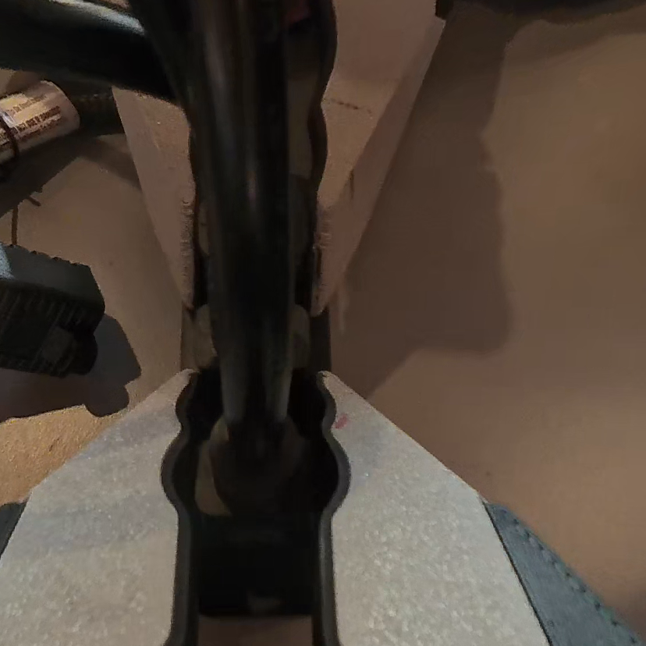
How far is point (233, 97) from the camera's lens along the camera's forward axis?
0.232ft

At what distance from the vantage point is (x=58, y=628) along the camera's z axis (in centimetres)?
6.6

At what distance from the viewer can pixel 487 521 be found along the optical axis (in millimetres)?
90

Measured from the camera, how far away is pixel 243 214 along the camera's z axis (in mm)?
75

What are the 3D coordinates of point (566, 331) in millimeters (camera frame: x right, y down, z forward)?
(75, 6, 209)

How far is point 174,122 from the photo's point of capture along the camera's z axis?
14.1 cm

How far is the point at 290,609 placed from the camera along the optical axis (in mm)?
140

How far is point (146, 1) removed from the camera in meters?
0.069

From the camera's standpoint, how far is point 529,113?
250 mm

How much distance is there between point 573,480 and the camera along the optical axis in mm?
185
